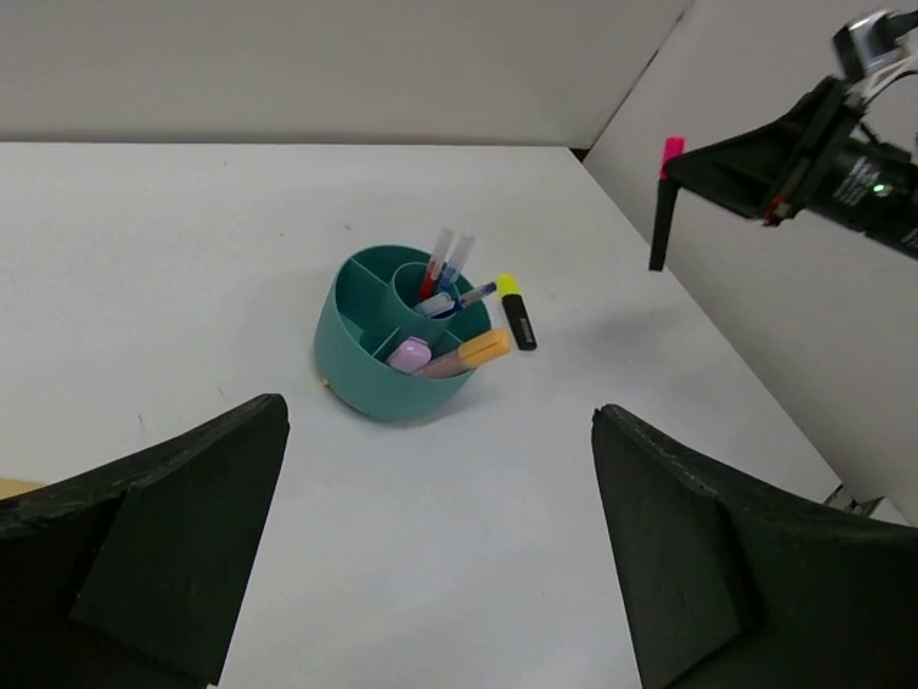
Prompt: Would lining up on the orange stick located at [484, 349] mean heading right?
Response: Yes

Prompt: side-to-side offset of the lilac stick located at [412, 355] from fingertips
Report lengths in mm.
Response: 29 mm left

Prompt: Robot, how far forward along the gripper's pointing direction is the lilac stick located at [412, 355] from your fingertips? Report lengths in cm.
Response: 17.5 cm

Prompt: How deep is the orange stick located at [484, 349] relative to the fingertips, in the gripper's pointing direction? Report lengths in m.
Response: 0.213 m

